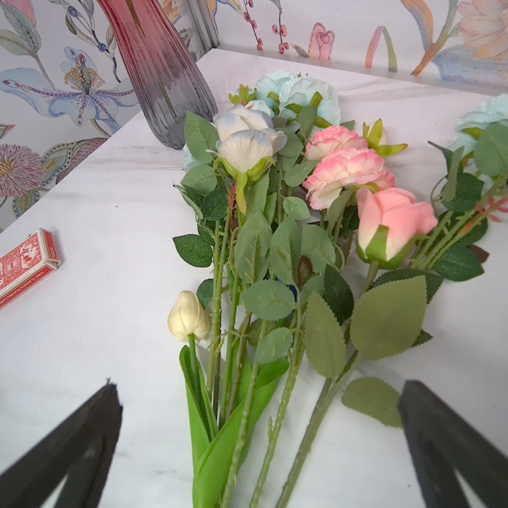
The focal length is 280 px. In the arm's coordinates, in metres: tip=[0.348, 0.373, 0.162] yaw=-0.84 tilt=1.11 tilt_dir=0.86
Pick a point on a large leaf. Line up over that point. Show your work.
Large leaf: at (390, 309)
Spot straight below the gripper: (307, 438)
Offset right in the picture ≈ 0.071 m
Offset up in the picture ≈ 0.073 m
Picture right, in the arm's axes = (cos(yaw), sin(yaw)) = (cos(-0.84), sin(-0.84)) = (0.667, -0.745)
Picture up, in the arm's axes = (-sin(yaw), cos(yaw)) = (0.745, 0.667)
Move = offset right × picture right + offset up × picture up = 0.071 × (0.667, -0.745) + 0.073 × (0.745, 0.667) = (0.102, -0.004) m
New position = tip + move = (0.348, 0.373) + (0.102, -0.004) = (0.450, 0.369) m
Distance to move = √(0.102² + (-0.004)²) = 0.102 m
Lined up already (within 0.02 m)? 0.102 ≥ 0.02, so no
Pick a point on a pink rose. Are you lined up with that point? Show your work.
Pink rose: at (351, 166)
Spot straight below the gripper: (307, 438)
Offset right in the picture ≈ 0.060 m
Offset up in the picture ≈ 0.172 m
Picture right, in the arm's axes = (cos(yaw), sin(yaw)) = (cos(-0.84), sin(-0.84)) = (0.667, -0.745)
Picture up, in the arm's axes = (-sin(yaw), cos(yaw)) = (0.745, 0.667)
Move = offset right × picture right + offset up × picture up = 0.060 × (0.667, -0.745) + 0.172 × (0.745, 0.667) = (0.168, 0.070) m
New position = tip + move = (0.348, 0.373) + (0.168, 0.070) = (0.516, 0.443) m
Distance to move = √(0.168² + 0.070²) = 0.182 m
Lined up (within 0.02 m)? 0.182 ≥ 0.02, so no
